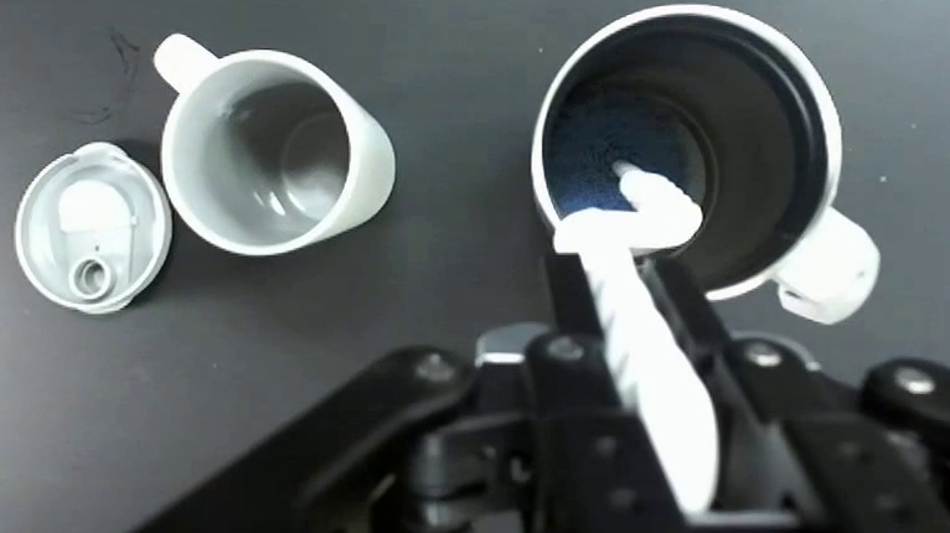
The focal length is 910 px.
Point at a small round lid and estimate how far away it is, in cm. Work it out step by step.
Pixel: (92, 210)
Opposite edges: (35, 287), (149, 173)
Size in the image = √((149 − 35)² + (287 − 173)²) = 161 px
Physical size ≈ 8.9 cm
Distance = focal length × physical size ÷ size in the image = 910 × 8.9 ÷ 161 = 50.3 cm
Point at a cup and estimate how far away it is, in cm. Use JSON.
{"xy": [279, 164], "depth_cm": 49.6}
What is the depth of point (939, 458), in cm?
11.6
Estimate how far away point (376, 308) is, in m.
0.505
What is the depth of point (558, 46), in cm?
49.2
